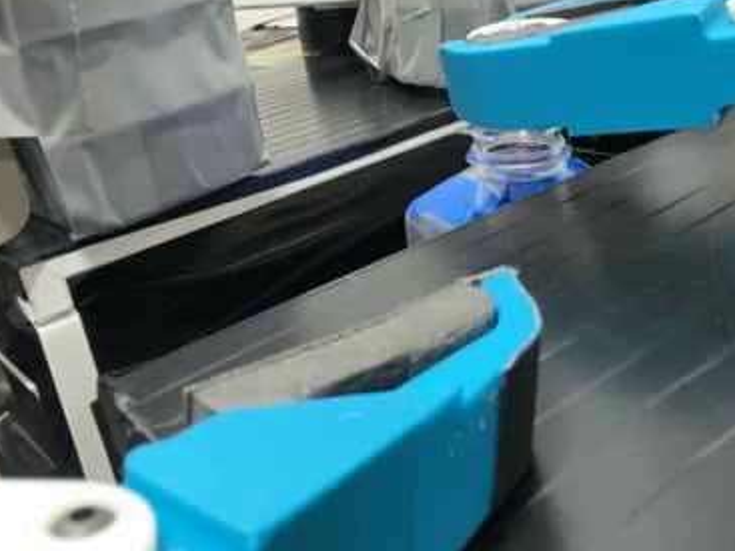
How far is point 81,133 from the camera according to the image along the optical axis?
317 mm

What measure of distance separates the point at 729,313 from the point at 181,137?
21.8 centimetres

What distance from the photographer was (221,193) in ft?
1.185

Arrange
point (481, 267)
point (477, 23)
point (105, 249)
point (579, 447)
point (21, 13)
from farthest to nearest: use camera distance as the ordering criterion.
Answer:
point (477, 23) > point (105, 249) > point (21, 13) > point (481, 267) > point (579, 447)

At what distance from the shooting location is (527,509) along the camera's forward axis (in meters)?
0.152

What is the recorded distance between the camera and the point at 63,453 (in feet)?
1.221

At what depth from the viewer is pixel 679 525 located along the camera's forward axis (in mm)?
143

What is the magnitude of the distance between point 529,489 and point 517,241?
0.384 feet

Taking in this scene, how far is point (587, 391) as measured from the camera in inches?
7.16

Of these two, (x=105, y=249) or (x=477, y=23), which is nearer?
(x=105, y=249)

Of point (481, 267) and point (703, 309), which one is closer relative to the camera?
point (703, 309)

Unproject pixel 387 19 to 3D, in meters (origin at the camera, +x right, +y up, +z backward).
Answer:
(0.011, 0.144, -0.480)

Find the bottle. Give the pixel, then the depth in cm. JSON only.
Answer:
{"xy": [507, 171], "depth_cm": 32.4}

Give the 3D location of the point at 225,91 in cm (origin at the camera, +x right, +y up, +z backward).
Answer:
(-5.7, 7.4, -34.6)

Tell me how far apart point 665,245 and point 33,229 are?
23.8 cm

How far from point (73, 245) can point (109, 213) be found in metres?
0.018

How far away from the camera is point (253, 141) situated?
14.18 inches

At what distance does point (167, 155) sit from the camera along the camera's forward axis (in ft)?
1.111
